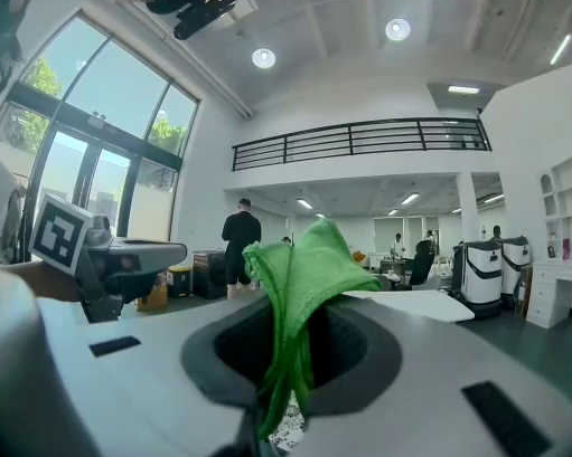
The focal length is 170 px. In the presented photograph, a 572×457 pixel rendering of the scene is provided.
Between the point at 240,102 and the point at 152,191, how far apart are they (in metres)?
2.99

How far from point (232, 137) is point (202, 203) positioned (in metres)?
2.00

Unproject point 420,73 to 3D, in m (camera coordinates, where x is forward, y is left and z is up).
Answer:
(2.293, -3.190, 3.631)

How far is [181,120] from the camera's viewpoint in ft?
9.78

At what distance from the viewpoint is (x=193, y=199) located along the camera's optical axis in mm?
3218

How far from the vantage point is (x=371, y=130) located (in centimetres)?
278.4

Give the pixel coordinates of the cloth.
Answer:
(299, 304)

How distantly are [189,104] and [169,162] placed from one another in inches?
62.84

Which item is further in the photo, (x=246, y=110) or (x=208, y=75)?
(x=246, y=110)

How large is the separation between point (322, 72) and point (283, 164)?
2.83 meters

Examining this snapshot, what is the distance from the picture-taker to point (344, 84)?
3035mm

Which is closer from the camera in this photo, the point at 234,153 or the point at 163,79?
the point at 163,79

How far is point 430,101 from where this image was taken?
2.33m

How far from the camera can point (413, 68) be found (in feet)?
7.65

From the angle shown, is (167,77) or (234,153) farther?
(234,153)

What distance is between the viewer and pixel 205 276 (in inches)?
109.71

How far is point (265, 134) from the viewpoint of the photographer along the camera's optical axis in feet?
12.57

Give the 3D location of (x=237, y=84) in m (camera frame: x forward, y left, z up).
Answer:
(3.692, 1.434, 4.024)
